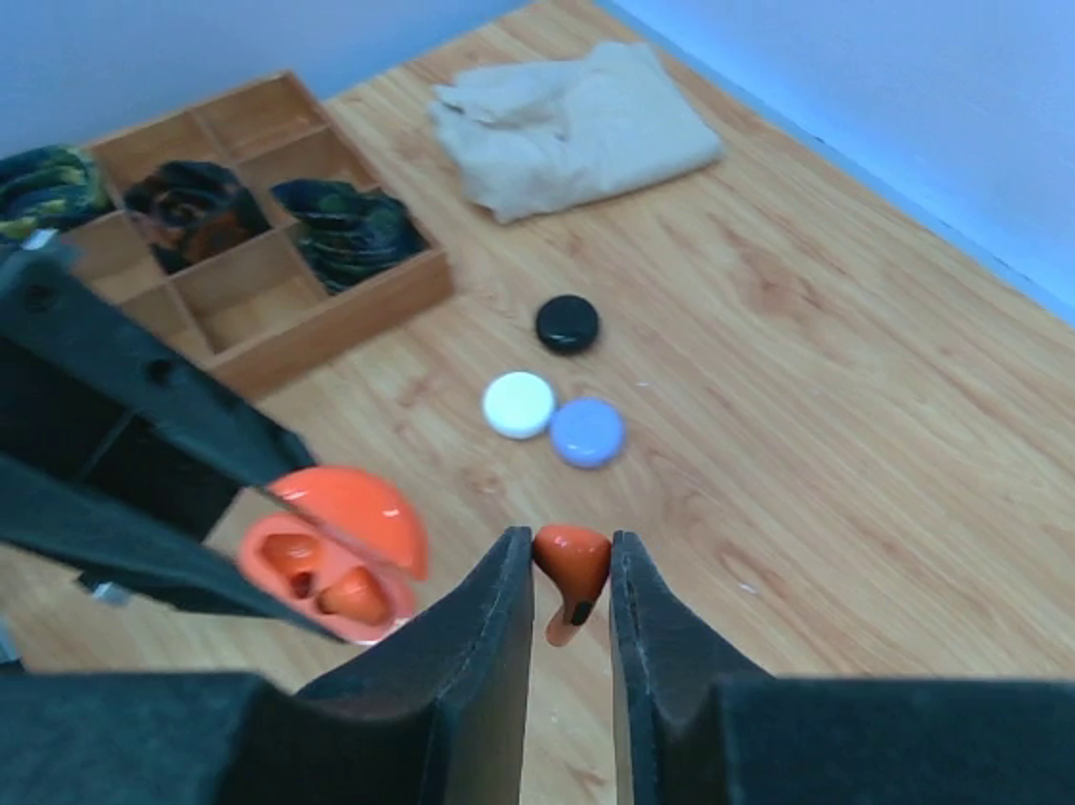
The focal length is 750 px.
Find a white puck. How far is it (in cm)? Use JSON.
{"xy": [520, 401], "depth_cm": 50.6}
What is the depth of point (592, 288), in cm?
58.1
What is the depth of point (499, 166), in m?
0.575
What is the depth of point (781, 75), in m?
0.689
